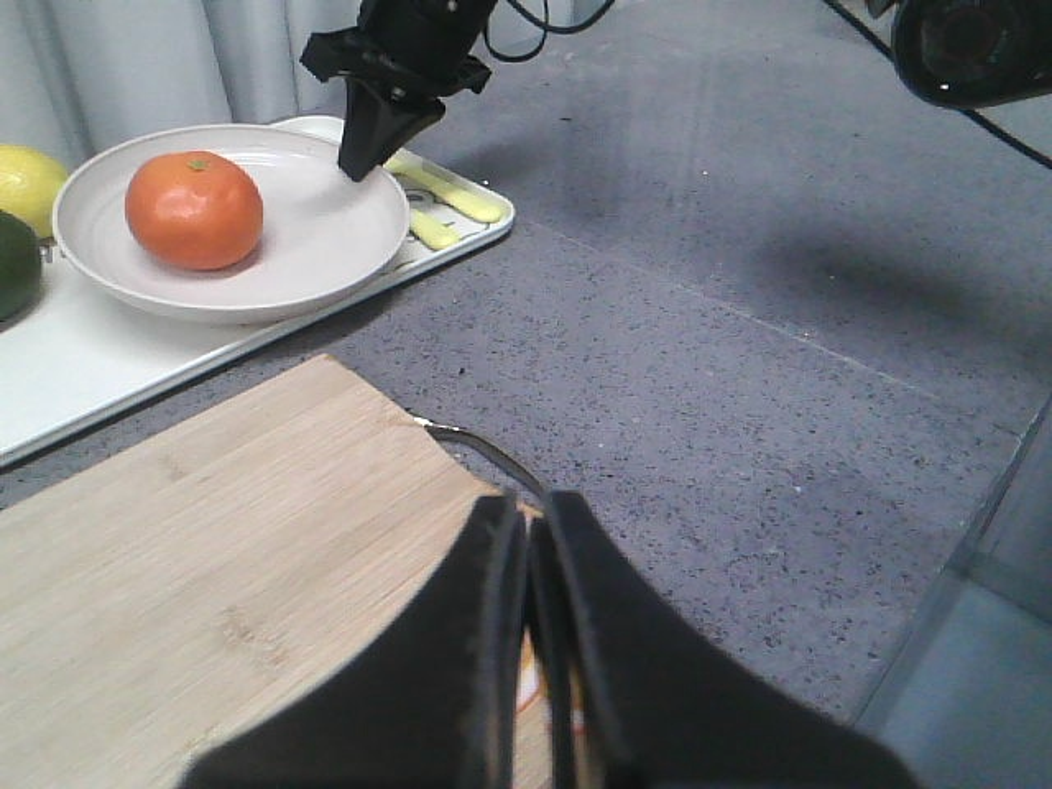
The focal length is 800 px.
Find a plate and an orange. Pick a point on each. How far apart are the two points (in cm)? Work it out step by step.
Plate: pixel (334, 230), depth ~ 54.4 cm
Orange: pixel (191, 204), depth ~ 46.9 cm
Difference across the image ~ 6.4 cm
Depth difference = 54.4 - 46.9 = 7.5 cm
Distance = sqrt(difference across the image**2 + depth difference**2) = sqrt(6.4**2 + 7.5**2) = 9.9 cm
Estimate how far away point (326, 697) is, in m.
0.068
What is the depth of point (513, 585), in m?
0.101
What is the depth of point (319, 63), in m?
0.446
